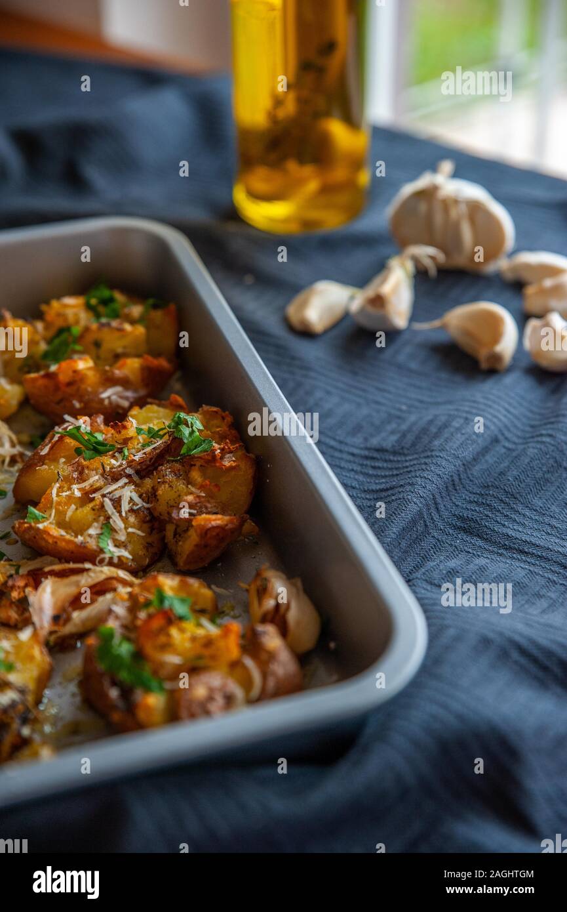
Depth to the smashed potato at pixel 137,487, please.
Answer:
0.485 metres.
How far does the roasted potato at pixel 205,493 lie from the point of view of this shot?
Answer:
0.480 metres.
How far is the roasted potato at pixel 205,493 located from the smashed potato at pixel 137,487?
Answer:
0.022 metres.
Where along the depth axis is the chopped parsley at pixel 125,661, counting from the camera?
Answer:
0.416 metres.
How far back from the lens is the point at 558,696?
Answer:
0.437 metres.
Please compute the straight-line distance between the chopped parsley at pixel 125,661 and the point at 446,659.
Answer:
0.093 metres.
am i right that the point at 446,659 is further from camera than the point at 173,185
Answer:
No.
